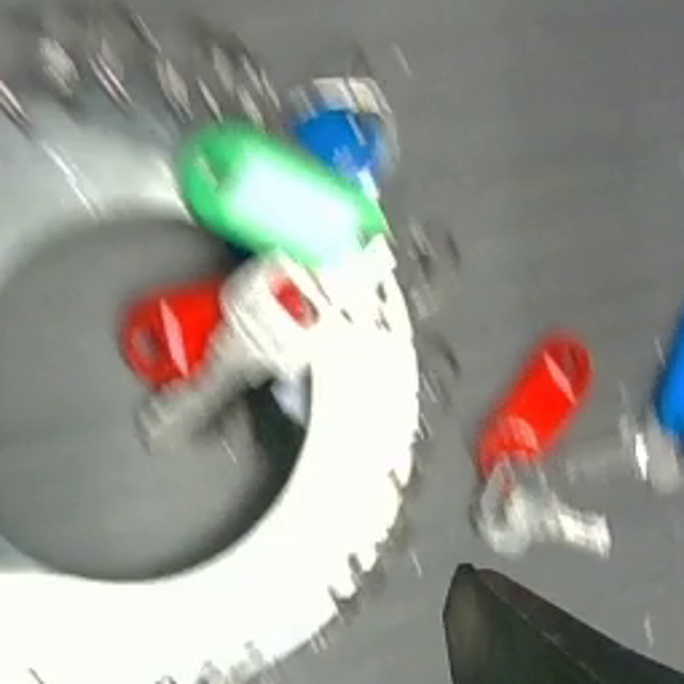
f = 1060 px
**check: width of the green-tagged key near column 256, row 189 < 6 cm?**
Yes.

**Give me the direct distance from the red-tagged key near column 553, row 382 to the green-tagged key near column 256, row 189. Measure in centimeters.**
Approx. 11 cm.

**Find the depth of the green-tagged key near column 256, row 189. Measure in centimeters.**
Approx. 23 cm.

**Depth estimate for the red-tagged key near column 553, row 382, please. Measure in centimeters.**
Approx. 30 cm.

